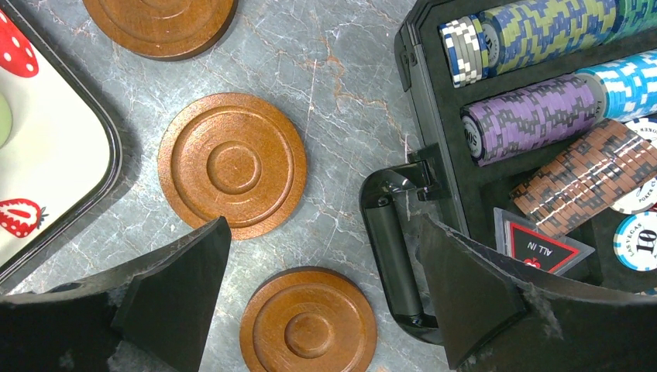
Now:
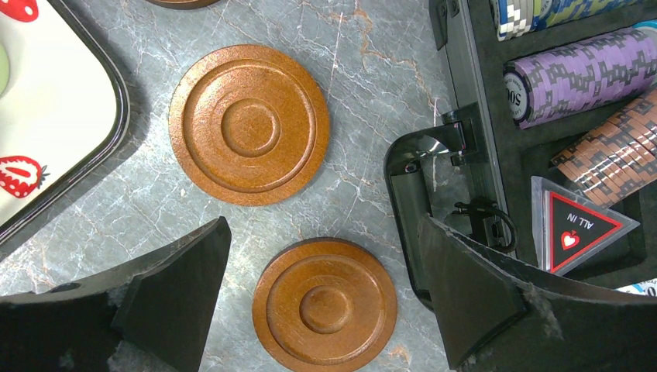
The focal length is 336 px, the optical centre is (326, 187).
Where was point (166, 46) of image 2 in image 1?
[155, 95]
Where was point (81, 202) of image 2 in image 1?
[78, 239]
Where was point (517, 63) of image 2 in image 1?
[470, 109]
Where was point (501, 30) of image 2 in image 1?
[455, 79]
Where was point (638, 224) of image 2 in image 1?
[593, 250]
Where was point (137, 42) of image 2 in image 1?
[128, 91]
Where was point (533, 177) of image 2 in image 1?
[495, 209]
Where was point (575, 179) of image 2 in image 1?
[528, 213]
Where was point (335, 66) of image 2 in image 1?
[311, 108]
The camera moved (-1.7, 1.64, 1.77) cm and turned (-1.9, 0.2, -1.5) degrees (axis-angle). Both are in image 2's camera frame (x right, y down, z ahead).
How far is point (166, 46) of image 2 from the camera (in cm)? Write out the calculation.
Same point in image 1: (155, 95)
Lens distortion: small
With the camera's turn undone = (155, 95) rotated by (1.9, -0.2, 1.5) degrees = (154, 78)
Parallax in y = 78 - 46 = 32 px
Pixels from centre = 78 - 187 = -109 px
Depth = (focal length * move down - pixels from centre * move ahead) / parallax = (336 * 1.64 - (-109) * 1.77) / 32 = (551.04 - (-192.93)) / 32 = 743.97 / 32 = 23.2 cm
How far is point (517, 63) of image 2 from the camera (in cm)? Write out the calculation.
Same point in image 1: (470, 109)
Lens distortion: small
With the camera's turn undone = (470, 109) rotated by (1.9, -0.2, 1.5) degrees = (472, 101)
Parallax in x = 472 - 517 = -45 px
Pixels from centre = 472 - 326 = 146 px
Depth = (focal length * move right - pixels from centre * move ahead) / parallax = (336 * (-1.7) - 146 * 1.77) / (-45) = (-571.2 - 258.42) / (-45) = -829.62 / (-45) = 18.4 cm
